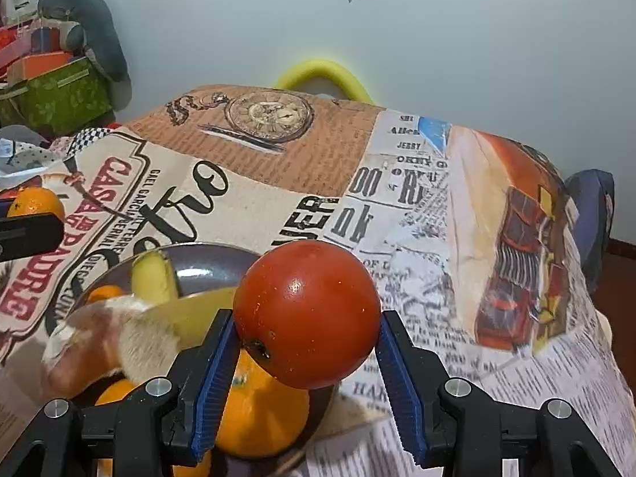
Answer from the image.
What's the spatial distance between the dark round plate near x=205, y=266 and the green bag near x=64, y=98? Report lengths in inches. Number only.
54.4

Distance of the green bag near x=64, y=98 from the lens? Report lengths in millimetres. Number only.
1135

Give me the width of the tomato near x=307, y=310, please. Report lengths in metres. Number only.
0.045

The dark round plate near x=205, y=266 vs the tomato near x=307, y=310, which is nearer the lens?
tomato

